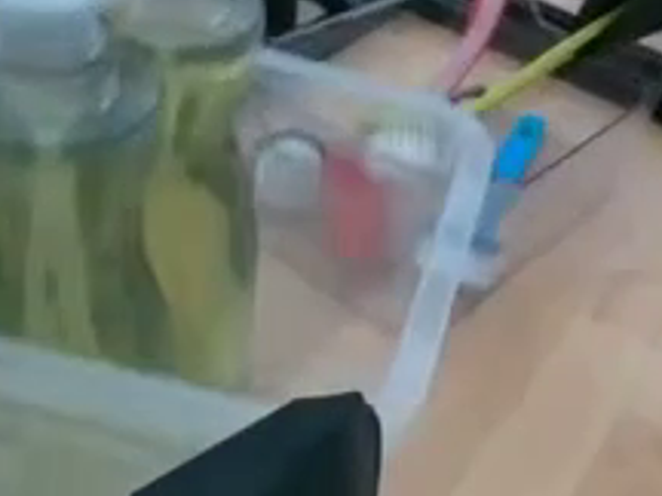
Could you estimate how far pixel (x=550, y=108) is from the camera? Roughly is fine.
70 cm

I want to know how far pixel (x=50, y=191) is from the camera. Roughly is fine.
29 cm

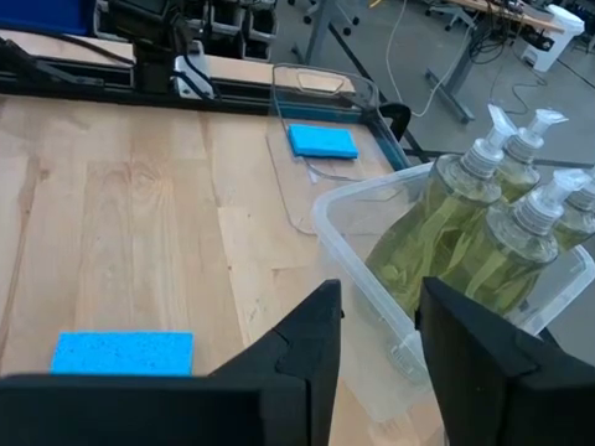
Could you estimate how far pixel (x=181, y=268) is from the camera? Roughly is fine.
43 cm

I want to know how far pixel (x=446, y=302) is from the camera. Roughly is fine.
8 cm

